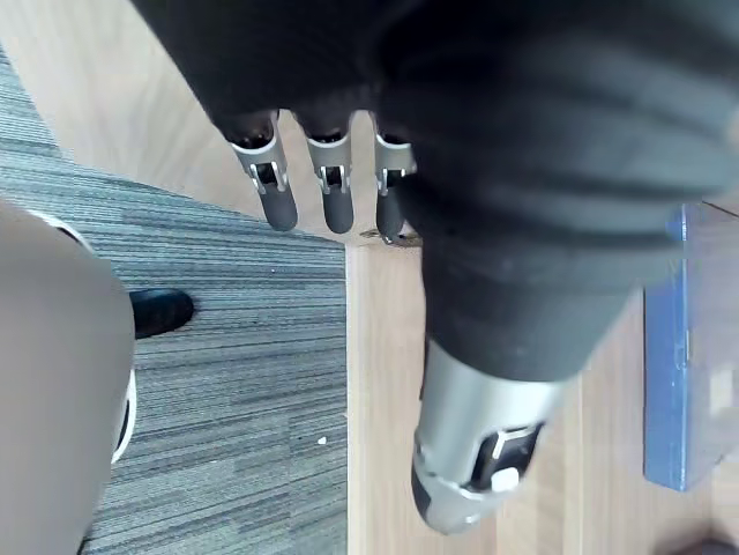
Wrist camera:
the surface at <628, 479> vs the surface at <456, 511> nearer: The surface at <456, 511>
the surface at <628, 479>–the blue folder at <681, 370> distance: 12 cm
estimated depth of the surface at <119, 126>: 31 cm
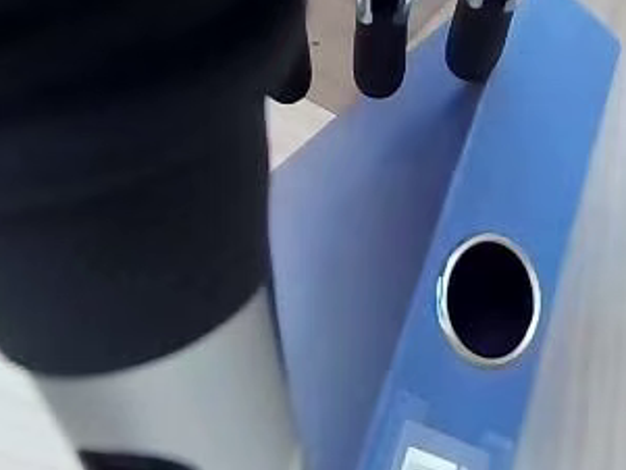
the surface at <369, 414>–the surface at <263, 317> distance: 7 cm
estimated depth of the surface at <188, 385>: 6 cm
